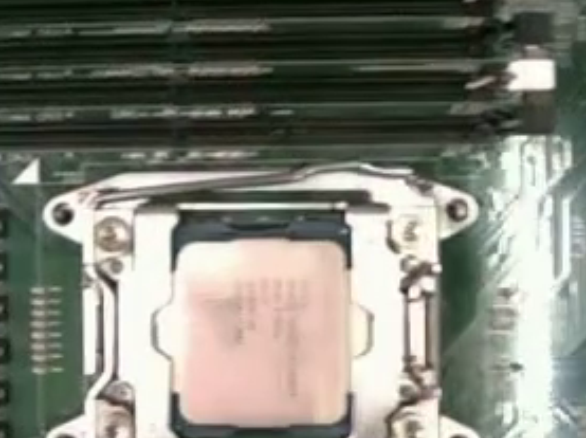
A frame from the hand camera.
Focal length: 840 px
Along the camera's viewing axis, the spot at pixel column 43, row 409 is 7.7in out.
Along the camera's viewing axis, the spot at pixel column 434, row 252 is 8.0in out.
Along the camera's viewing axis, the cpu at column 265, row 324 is 7.6in out.
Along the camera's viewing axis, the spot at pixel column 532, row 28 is 7.6in out.
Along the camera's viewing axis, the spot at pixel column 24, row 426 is 7.7in out.
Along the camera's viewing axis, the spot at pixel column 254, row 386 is 7.6in out.
